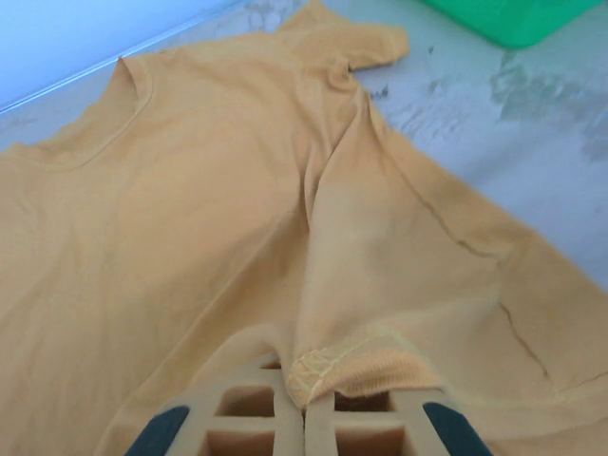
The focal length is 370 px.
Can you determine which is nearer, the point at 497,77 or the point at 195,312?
the point at 195,312

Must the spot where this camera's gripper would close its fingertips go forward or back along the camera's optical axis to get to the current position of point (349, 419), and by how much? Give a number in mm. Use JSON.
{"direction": "back", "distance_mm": 34}

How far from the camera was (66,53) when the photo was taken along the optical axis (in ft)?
1.78

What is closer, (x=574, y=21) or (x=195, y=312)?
(x=195, y=312)

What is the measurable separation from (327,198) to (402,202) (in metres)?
0.07

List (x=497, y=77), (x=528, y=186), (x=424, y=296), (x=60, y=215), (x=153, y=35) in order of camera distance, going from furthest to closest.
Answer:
1. (x=153, y=35)
2. (x=497, y=77)
3. (x=60, y=215)
4. (x=528, y=186)
5. (x=424, y=296)

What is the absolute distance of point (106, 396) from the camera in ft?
0.94

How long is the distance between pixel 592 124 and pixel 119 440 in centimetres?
50.9

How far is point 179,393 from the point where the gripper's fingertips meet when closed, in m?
0.23

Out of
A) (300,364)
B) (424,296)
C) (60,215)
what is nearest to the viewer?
(300,364)

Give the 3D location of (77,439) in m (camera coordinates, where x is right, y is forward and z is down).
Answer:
(-0.166, 0.274, 0.160)

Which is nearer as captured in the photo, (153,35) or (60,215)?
(60,215)

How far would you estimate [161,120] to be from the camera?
0.43 m

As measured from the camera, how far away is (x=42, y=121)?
0.46m

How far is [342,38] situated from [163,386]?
1.446 feet

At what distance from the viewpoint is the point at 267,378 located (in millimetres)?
73

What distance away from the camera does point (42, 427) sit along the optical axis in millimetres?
280

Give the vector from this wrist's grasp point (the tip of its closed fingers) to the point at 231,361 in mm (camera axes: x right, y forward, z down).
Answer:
(-53, 187, 69)

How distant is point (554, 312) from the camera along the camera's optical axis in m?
0.28

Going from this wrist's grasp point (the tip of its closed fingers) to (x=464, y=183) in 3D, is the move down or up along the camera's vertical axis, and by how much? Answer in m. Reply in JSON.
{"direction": "up", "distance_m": 0.074}

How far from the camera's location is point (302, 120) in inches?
16.17

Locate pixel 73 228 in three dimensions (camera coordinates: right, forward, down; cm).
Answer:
(-22.8, 36.9, 0.3)

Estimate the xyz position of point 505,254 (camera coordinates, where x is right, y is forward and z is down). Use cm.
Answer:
(17.4, 31.2, 2.4)

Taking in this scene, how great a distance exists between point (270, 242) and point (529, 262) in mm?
221

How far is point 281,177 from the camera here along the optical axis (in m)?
0.38

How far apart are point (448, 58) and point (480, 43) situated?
48mm

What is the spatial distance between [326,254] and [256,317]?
0.08m
